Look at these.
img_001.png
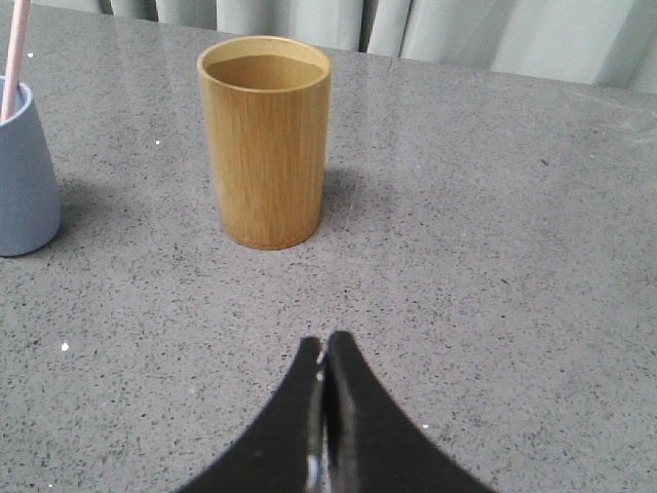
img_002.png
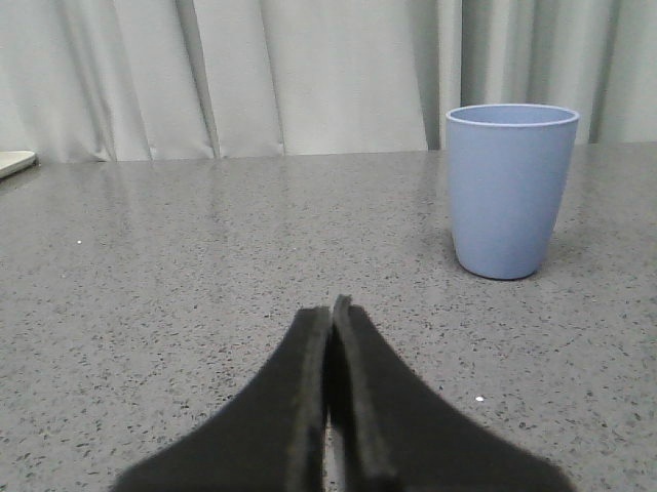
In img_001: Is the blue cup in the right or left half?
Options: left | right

left

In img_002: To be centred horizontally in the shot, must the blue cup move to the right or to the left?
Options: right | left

left

